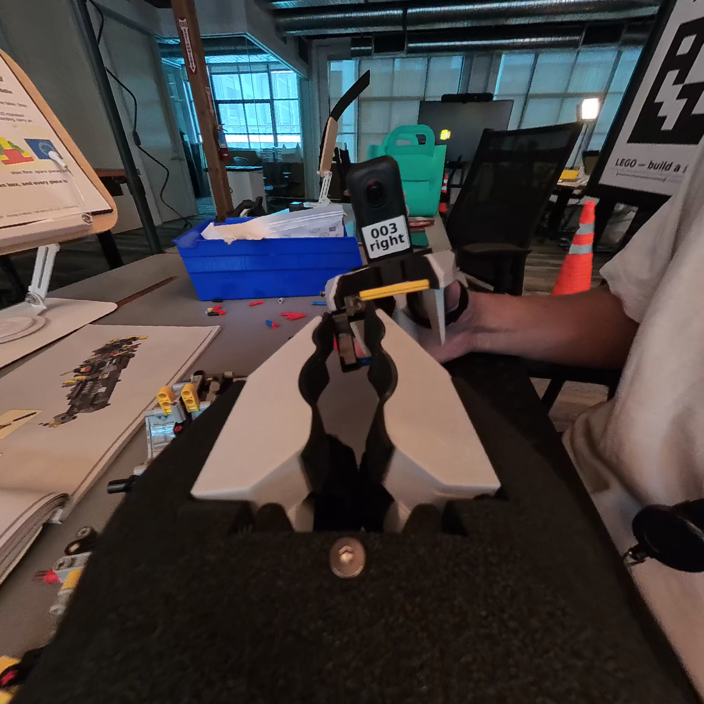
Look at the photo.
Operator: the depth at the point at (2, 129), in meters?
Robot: 0.350
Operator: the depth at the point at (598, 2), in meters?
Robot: 3.724
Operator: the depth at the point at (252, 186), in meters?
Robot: 4.935
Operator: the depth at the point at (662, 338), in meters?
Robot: 0.215
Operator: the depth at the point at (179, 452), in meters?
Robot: 0.072
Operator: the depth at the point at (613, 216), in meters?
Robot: 3.280
